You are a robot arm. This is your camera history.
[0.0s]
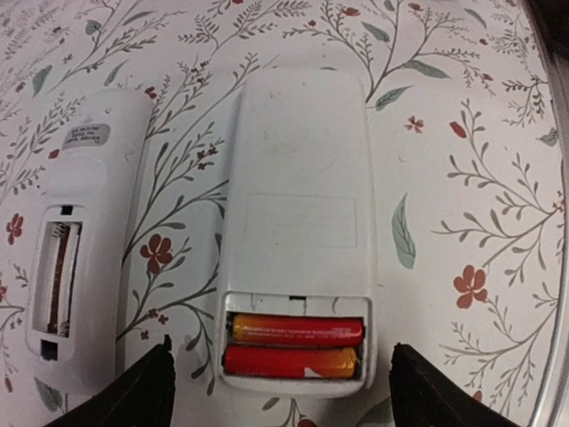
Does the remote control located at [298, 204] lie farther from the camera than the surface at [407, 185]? no
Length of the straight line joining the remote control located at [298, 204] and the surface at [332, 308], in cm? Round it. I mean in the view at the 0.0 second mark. 4 centimeters
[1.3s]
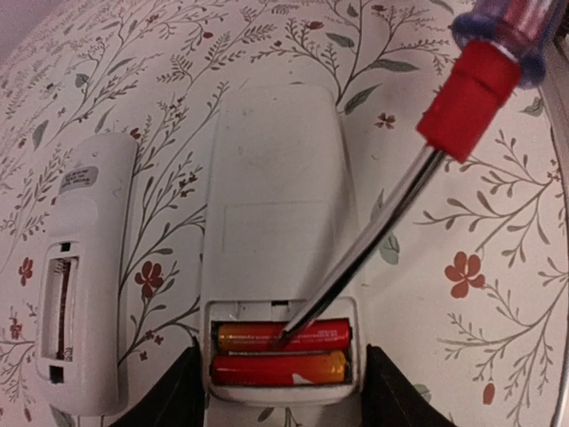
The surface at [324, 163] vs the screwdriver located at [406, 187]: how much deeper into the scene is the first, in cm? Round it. 5 centimeters
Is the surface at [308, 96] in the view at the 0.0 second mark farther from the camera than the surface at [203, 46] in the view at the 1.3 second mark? no
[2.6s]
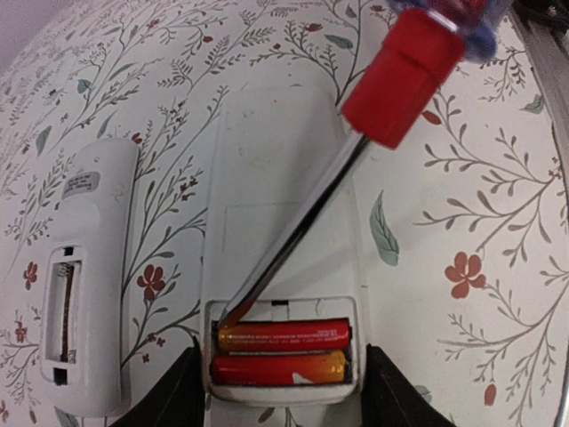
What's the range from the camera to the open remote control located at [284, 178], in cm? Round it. 11 centimeters
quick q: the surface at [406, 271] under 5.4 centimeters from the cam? no
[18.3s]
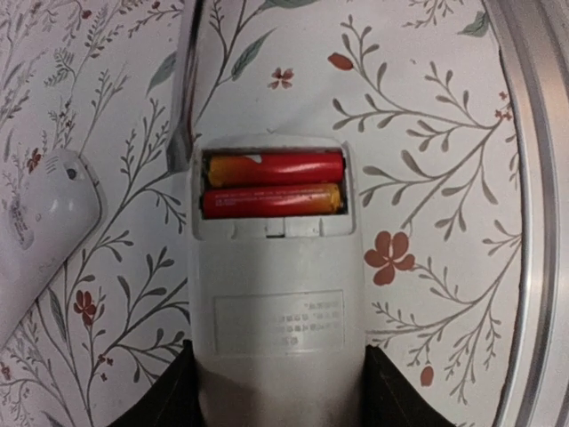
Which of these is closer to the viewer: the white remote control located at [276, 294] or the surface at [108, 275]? the white remote control located at [276, 294]
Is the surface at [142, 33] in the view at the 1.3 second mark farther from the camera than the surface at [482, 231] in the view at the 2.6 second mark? yes
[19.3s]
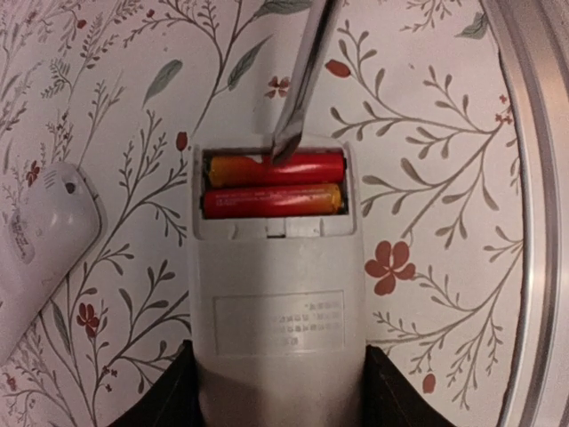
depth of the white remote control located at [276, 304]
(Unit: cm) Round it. 8 centimeters
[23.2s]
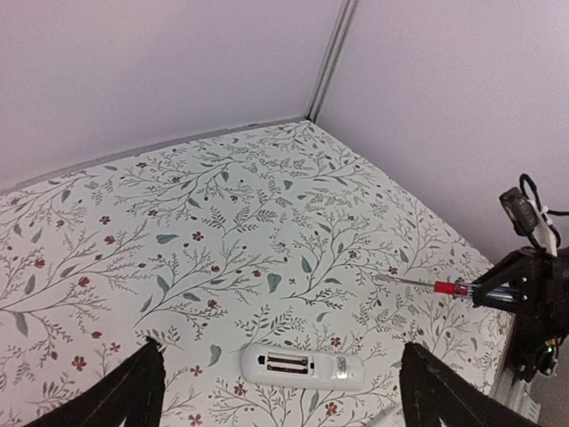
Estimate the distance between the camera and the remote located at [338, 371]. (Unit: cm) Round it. 30 centimeters
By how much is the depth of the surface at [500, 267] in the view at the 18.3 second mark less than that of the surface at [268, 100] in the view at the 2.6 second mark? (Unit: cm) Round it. 4 centimeters
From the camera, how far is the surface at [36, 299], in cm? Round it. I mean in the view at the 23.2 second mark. 27 centimeters
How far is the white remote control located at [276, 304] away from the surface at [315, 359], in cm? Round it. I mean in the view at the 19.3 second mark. 2 centimeters
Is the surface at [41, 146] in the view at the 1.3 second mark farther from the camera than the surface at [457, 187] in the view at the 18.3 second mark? yes
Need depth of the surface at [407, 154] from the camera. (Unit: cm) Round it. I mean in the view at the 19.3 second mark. 10 centimeters
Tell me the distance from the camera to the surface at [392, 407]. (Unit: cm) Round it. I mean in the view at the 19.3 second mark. 6 centimeters
